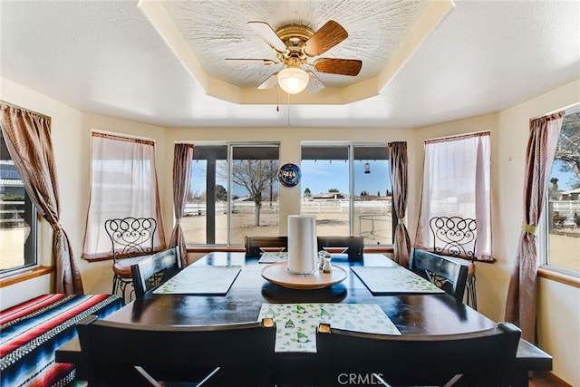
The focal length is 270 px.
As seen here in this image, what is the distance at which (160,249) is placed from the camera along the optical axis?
11.4ft

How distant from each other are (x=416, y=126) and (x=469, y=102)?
872 millimetres

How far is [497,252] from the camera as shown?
289 centimetres

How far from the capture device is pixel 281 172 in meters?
3.51

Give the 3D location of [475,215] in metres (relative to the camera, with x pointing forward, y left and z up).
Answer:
(3.07, -2.11, -0.25)

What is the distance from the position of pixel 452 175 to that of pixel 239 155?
273 cm

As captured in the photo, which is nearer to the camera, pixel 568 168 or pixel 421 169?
pixel 568 168

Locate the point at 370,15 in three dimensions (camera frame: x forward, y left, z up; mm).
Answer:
(1607, -479, 1061)

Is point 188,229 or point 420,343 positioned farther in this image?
point 188,229

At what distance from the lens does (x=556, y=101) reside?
89.0 inches

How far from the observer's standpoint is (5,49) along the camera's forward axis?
1699 mm

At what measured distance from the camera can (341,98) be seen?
2.71 m

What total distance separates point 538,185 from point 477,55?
1433 millimetres

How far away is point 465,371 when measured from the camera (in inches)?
24.4

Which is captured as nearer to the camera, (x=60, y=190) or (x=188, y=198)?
(x=60, y=190)

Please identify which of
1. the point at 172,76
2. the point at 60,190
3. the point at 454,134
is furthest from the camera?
the point at 454,134

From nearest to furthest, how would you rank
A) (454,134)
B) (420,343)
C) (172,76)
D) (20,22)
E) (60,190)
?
(420,343), (20,22), (172,76), (60,190), (454,134)

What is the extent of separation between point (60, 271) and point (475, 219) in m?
4.35

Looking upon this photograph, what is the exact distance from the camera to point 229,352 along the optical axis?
0.64m

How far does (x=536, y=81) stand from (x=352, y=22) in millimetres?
1623

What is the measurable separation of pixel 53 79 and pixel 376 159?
3534mm

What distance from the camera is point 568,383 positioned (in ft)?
6.78

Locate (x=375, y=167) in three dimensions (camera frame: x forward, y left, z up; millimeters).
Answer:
(3775, -1202, 369)
